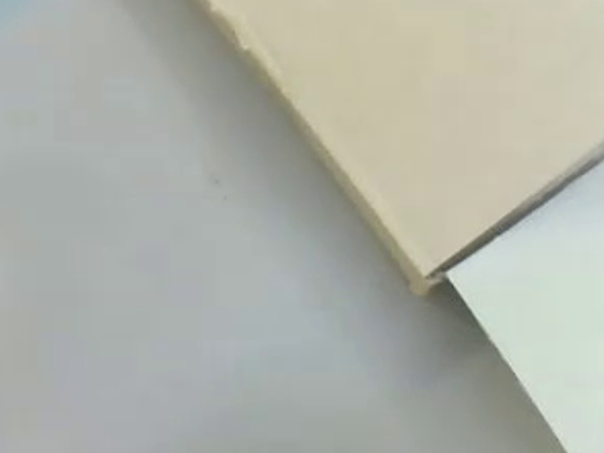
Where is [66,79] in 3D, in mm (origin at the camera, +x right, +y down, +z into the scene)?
(-140, -91, 432)

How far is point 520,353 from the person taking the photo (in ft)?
0.90

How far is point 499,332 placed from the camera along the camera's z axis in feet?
0.91

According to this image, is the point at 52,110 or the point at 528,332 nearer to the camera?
the point at 528,332

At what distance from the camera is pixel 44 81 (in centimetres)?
43.3

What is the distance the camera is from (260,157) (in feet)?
1.35

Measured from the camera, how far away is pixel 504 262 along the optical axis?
282 mm

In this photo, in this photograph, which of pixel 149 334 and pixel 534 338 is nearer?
pixel 534 338

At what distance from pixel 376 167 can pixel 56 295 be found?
0.709 ft

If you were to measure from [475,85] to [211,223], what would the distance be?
18.1cm

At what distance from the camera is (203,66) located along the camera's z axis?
42.3 centimetres

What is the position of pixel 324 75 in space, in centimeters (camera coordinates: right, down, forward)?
(1.0, -6.1, 29.9)

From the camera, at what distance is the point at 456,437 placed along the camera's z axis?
14.88 inches

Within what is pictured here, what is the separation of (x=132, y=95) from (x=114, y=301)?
120mm

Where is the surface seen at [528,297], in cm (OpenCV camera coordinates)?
(8.7, 2.6, 27.8)

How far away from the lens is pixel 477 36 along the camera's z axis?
0.28m

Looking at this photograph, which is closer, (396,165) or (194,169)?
(396,165)

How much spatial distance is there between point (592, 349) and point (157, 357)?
0.23m

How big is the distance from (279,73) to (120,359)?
191 mm

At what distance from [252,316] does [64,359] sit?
0.11 meters

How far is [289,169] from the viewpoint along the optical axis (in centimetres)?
40.9
